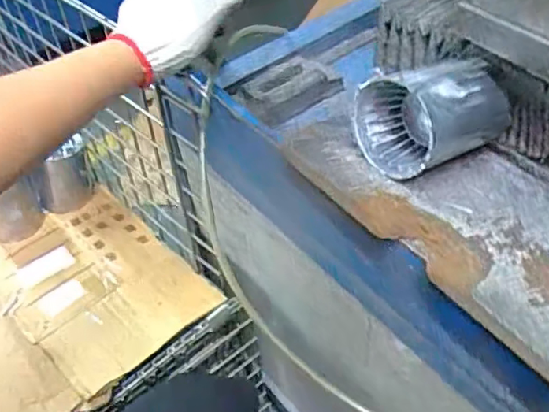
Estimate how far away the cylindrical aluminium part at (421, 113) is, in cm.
54.2
